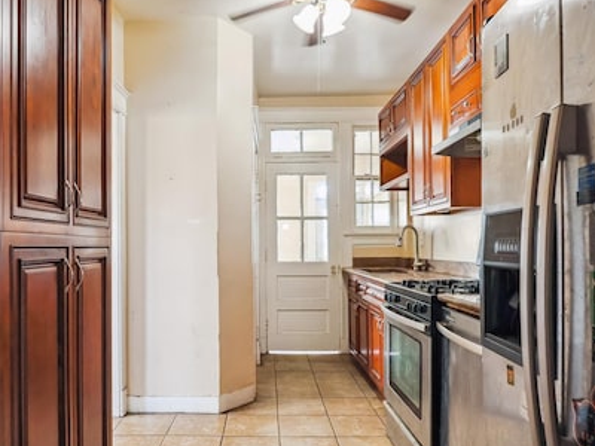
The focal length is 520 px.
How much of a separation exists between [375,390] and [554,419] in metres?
3.06

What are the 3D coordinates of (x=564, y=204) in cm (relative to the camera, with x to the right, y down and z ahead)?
(53, -4, 108)

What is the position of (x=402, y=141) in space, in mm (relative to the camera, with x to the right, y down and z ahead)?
(819, -638, 4182)

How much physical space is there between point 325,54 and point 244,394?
107 inches

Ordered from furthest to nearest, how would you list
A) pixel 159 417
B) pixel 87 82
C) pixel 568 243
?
pixel 159 417 → pixel 87 82 → pixel 568 243

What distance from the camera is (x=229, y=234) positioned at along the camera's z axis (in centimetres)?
355

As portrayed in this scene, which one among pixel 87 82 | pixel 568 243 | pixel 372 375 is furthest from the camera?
pixel 372 375

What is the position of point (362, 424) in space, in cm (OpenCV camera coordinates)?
(40, 127, 327)

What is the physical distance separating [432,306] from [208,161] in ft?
6.06

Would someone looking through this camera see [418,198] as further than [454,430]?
Yes

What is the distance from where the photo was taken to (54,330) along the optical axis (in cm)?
162

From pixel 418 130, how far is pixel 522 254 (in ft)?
8.74

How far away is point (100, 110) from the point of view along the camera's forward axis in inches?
83.7

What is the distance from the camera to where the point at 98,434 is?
2031mm

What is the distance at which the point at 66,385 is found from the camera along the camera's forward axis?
1.69m

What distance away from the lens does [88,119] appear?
197 cm

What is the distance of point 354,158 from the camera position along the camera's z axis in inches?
214

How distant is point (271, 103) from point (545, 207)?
462 centimetres

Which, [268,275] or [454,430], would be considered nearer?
[454,430]

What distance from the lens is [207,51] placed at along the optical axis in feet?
11.5

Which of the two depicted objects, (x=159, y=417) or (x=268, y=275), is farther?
(x=268, y=275)

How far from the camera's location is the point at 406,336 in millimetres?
2625

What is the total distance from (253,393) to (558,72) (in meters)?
3.14
